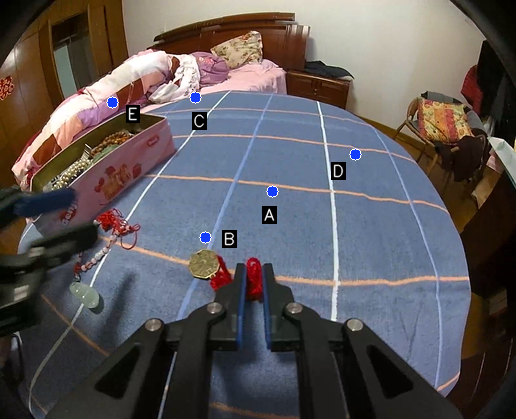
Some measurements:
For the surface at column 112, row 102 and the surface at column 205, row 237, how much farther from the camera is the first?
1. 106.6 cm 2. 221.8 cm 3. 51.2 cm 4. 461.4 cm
3
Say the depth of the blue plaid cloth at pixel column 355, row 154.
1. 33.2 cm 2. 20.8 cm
2
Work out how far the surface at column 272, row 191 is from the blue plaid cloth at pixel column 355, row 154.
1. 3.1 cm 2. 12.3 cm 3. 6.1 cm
2
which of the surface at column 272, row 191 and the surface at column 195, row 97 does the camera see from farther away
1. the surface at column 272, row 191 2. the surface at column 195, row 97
2
